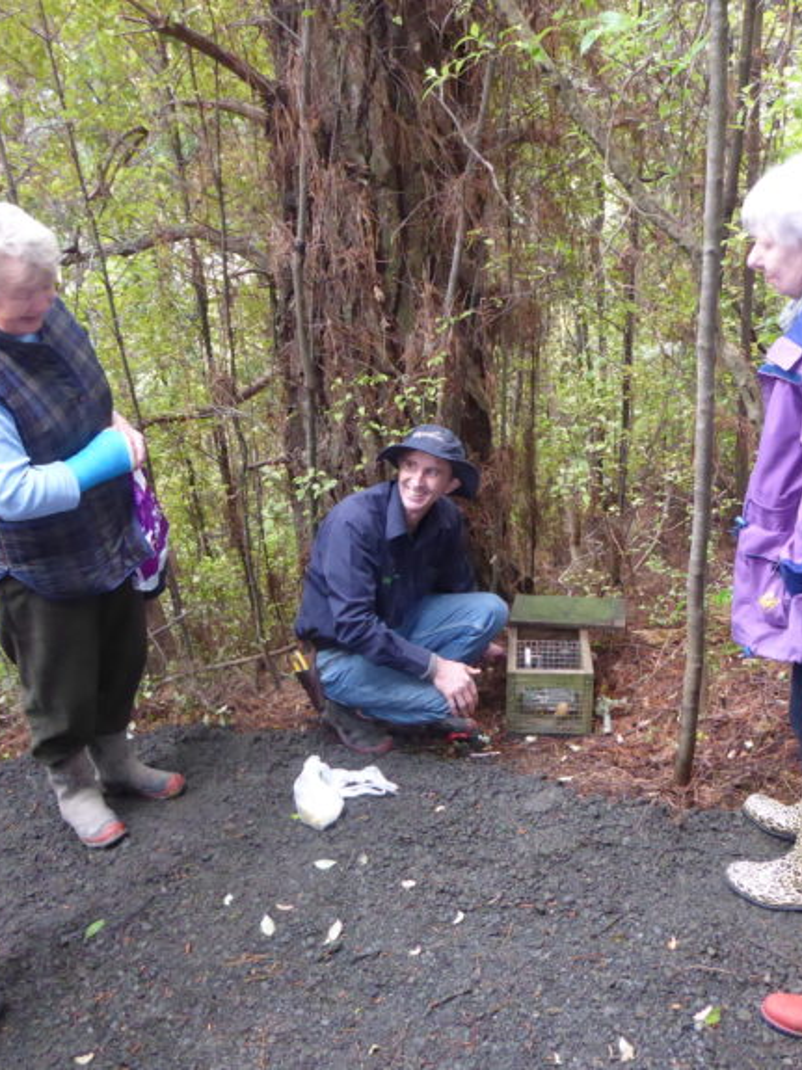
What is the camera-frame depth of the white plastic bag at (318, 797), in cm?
282.2
